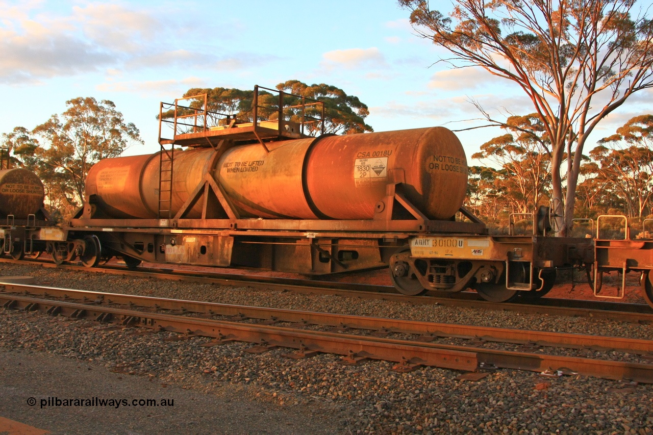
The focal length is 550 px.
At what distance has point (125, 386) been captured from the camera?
17.3ft

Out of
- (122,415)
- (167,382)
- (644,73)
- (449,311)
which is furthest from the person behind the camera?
(644,73)

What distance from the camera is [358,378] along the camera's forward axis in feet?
17.4

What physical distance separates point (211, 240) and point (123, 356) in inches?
248

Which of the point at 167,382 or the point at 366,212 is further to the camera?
the point at 366,212

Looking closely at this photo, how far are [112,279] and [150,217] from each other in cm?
201

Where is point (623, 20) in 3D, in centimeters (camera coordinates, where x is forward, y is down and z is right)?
(1967, -703, 1061)

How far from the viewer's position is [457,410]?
14.5 ft

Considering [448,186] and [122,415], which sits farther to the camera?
[448,186]

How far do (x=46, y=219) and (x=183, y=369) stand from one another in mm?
17435

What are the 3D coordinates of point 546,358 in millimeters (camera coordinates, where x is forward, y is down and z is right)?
(5582, 1426, 2224)

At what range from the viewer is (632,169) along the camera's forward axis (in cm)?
4841

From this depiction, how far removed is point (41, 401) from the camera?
4.79 meters

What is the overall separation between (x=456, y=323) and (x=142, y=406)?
5.04 metres

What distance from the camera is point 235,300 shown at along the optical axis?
35.3 ft

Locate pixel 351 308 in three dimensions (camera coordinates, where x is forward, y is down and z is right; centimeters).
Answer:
(956, 158, 44)

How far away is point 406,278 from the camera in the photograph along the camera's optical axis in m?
10.2

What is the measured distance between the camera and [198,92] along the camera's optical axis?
4403cm

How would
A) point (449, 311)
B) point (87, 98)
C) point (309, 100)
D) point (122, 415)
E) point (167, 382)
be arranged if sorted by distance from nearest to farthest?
point (122, 415), point (167, 382), point (449, 311), point (309, 100), point (87, 98)

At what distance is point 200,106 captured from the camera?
41906 mm

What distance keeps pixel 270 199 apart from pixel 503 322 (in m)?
5.40

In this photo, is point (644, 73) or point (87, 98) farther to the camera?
point (87, 98)

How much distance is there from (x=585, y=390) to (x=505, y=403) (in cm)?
89
